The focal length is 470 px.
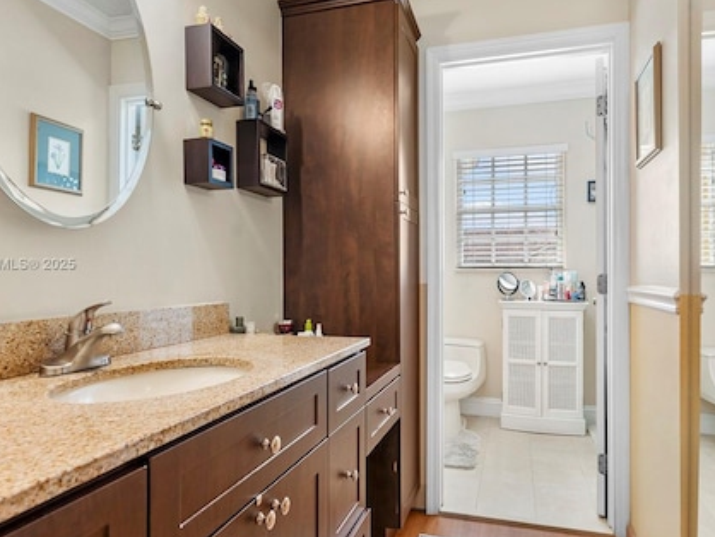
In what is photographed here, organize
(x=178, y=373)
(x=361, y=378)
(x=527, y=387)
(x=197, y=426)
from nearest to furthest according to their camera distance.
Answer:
(x=197, y=426) < (x=178, y=373) < (x=361, y=378) < (x=527, y=387)

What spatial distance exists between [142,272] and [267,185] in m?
0.58

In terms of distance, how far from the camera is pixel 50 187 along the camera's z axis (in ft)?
3.60

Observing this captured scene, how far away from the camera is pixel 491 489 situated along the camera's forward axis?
2372mm

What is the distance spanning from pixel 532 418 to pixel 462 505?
118cm

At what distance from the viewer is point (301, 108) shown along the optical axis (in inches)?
78.4

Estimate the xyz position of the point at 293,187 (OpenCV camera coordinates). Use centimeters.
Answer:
(-26, -34, 200)

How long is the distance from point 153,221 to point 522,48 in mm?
1748

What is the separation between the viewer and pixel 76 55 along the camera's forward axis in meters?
1.18

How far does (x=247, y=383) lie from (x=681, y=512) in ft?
4.31

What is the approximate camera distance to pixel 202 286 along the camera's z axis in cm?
158

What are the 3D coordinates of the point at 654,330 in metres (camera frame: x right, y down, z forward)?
(1.04, 0.22, 1.54)

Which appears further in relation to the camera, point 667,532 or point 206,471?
point 667,532

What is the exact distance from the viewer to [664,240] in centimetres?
142

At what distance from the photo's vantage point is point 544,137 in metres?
3.44

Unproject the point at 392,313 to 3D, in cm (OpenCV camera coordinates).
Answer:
(15, 18, 187)

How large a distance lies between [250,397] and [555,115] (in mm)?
3369

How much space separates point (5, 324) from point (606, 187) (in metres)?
2.15

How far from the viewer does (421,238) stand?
2224 mm

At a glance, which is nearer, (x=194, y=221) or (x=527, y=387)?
(x=194, y=221)

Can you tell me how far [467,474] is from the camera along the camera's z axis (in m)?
2.56

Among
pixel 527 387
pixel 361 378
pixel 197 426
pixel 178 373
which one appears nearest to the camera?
pixel 197 426

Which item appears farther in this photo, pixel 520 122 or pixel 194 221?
pixel 520 122
